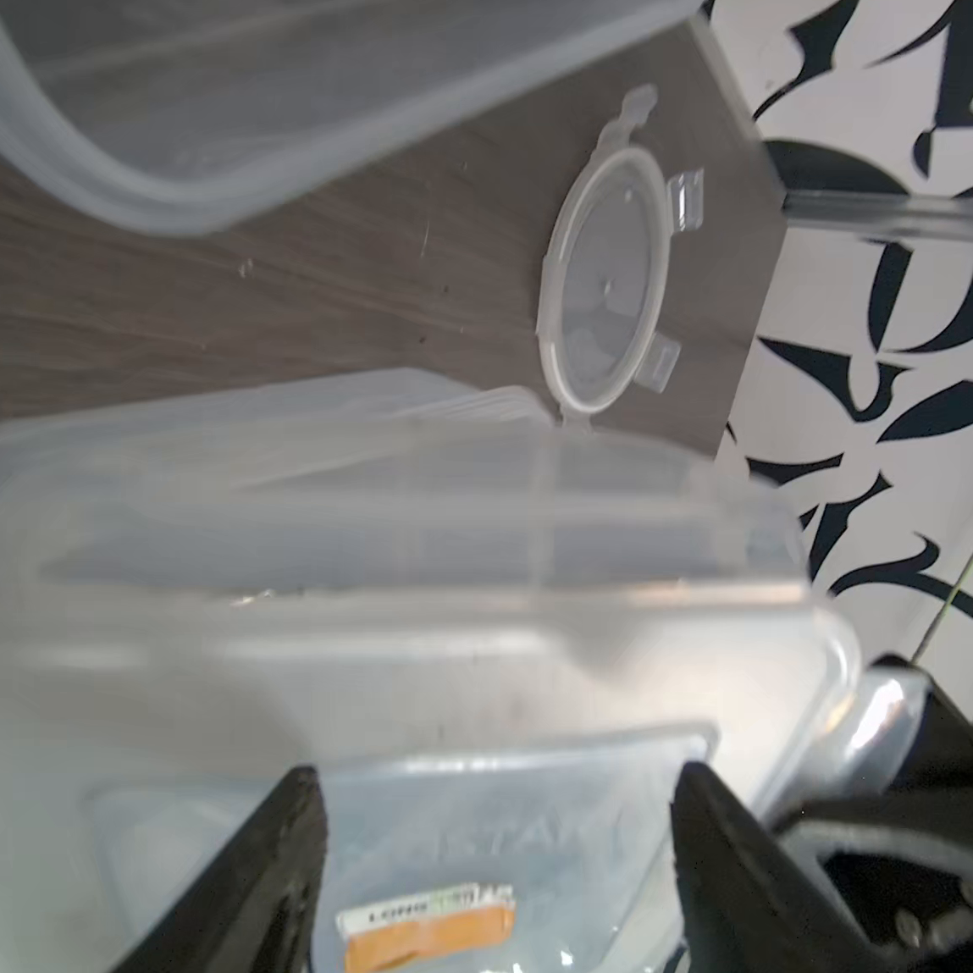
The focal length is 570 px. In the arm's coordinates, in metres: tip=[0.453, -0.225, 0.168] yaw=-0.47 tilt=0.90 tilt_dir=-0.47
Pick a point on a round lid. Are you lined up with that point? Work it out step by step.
Round lid: pixel (606, 277)
Where the gripper would land, going straight down: (115, 512)
Gap right in the image ≈ 0.298 m
Gap up in the image ≈ 0.031 m
Image right, in the arm's axes = (cos(yaw), sin(yaw)) = (cos(-0.47), sin(-0.47)) = (0.892, -0.453)
Image up, in the arm's axes = (-sin(yaw), cos(yaw)) = (0.453, 0.892)
Move = gap right × image right + gap up × image up = 0.298 × (0.892, -0.453) + 0.031 × (0.453, 0.892) = (0.280, -0.107) m
New position = tip + move = (0.453, -0.225) + (0.280, -0.107) = (0.733, -0.332) m
Length of the move = √(0.280² + (-0.107)²) = 0.300 m
Lined up (within 0.02 m)? 0.300 ≥ 0.02, so no
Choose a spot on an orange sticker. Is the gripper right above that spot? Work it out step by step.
Orange sticker: pixel (424, 933)
Where the gripper would land, going straight down: (115, 512)
Gap right in the image ≈ 0.000 m
Gap up in the image ≈ -0.062 m
Image right, in the arm's axes = (cos(yaw), sin(yaw)) = (cos(-0.47), sin(-0.47)) = (0.892, -0.453)
Image up, in the arm's axes = (-sin(yaw), cos(yaw)) = (0.453, 0.892)
Move = gap right × image right + gap up × image up = 0.000 × (0.892, -0.453) + (-0.062) × (0.453, 0.892) = (-0.028, -0.055) m
New position = tip + move = (0.453, -0.225) + (-0.028, -0.055) = (0.425, -0.280) m
Length of the move = √((-0.028)² + (-0.055)²) = 0.062 m
Lined up (within 0.02 m)? 0.062 ≥ 0.02, so no
